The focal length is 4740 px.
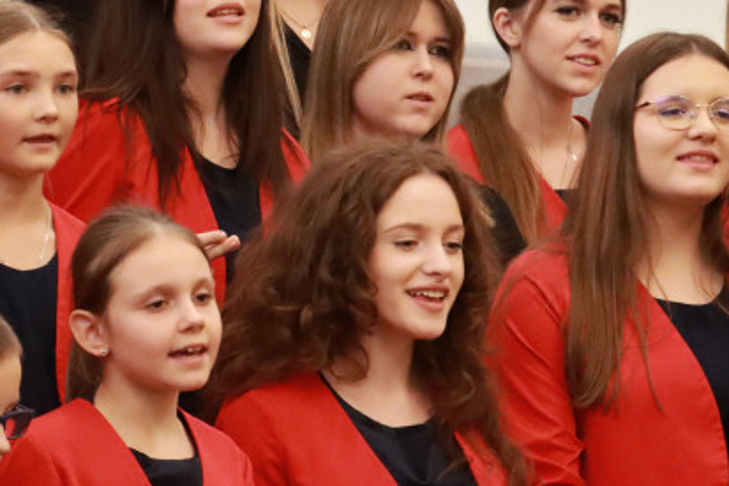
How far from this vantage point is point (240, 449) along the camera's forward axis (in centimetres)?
616

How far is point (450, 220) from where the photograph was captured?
6390mm

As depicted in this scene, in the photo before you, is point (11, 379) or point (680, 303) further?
point (680, 303)

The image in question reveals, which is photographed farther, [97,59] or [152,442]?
[97,59]

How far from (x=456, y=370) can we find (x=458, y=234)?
19 centimetres

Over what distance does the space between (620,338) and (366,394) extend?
1.55 ft

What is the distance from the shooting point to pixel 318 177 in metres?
6.46

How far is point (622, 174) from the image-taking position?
685 cm

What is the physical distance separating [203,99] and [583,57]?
30.0 inches

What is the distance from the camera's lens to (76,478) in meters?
5.79

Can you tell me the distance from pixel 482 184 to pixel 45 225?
114 cm

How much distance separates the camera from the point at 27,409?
562cm

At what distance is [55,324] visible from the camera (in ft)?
20.8

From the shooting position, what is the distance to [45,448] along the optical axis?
583 cm

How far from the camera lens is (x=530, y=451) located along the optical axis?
658 centimetres

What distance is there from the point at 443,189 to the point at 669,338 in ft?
1.58

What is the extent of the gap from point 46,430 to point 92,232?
0.36 m

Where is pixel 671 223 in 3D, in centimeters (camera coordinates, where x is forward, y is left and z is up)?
(692, -45, 3)

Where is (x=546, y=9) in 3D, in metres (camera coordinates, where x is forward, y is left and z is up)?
(7.64, -0.29, 0.38)

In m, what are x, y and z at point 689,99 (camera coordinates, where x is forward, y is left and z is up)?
(6.81, -0.47, 0.21)

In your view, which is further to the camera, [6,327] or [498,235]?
[498,235]
